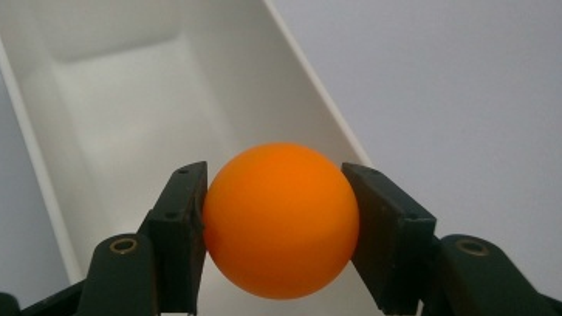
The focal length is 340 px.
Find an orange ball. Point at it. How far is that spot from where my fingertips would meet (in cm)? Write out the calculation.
Where the fingertips would meet: at (270, 192), depth ≈ 11.2 cm
Orange ball: at (279, 205), depth ≈ 8.3 cm
Ahead = object depth − fingertip depth = 8.3 − 11.2 = -2.9 cm
Right of the fingertips ≈ 0.0 cm
Down from the fingertips ≈ 0.3 cm
Straight-line distance = √(ahead² + right² + down²) = √((-2.9)² + 0.0² + 0.3²) = 2.9 cm
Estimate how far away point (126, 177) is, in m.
0.199
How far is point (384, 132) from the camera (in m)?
0.237
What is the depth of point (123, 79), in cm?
21.8
